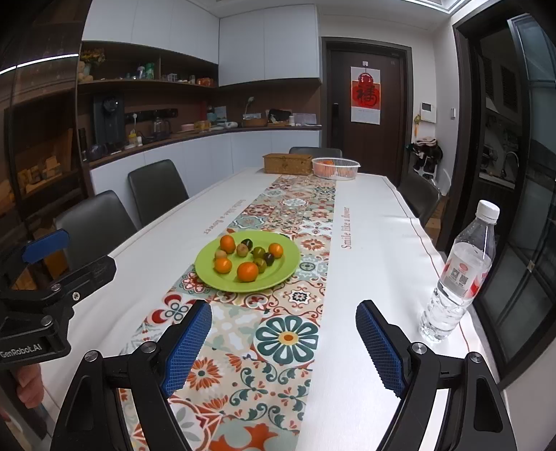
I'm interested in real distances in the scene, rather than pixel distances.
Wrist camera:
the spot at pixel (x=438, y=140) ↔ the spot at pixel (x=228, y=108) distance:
228.1 cm.
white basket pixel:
(x=335, y=169)
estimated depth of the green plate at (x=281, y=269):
42.0 cm.
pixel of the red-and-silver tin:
Not visible.
